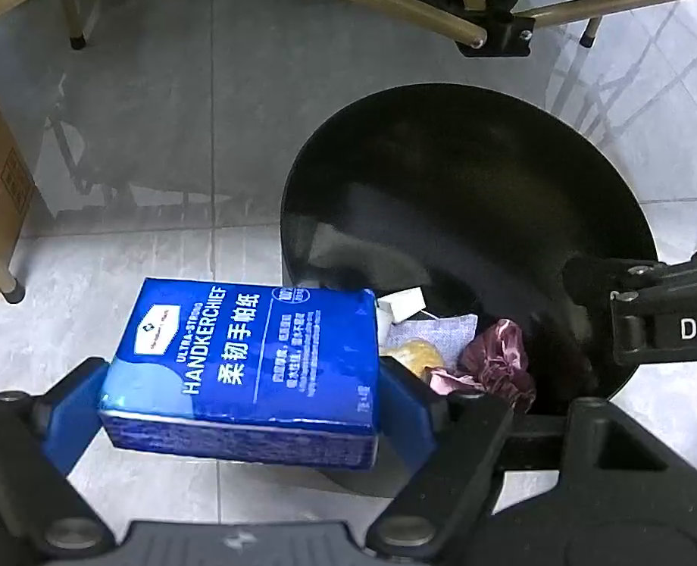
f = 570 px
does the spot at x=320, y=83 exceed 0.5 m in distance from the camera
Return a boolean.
True

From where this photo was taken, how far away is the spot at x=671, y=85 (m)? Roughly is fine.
Close to 0.84 m.

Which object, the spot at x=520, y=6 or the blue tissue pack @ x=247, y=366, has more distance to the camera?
The spot at x=520, y=6 is more distant.

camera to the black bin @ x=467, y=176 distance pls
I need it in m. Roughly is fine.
Looks like 0.41 m.

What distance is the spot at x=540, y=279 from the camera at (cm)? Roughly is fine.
Estimated at 42 cm.

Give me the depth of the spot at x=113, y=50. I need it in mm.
Estimated at 727 mm.

